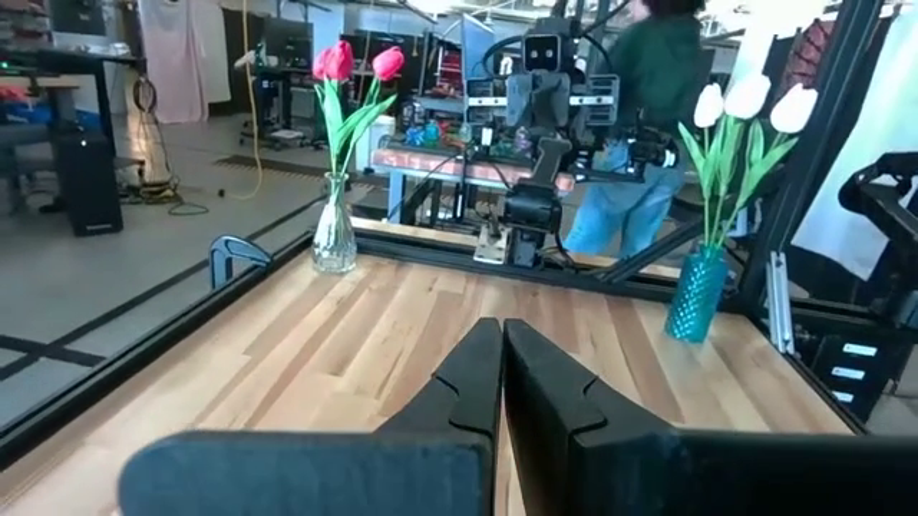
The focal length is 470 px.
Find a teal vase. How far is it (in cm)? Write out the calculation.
Location: (697, 293)
Edges: (684, 340), (713, 245)
Apparent span = √((713 − 684)² + (340 − 245)²) = 99 px
Physical span ≈ 13.5 cm
Distance = focal length × physical span / apparent span = 470 × 13.5 / 99 = 64.1 cm
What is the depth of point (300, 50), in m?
5.234
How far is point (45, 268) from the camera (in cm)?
235.8
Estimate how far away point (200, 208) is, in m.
3.514
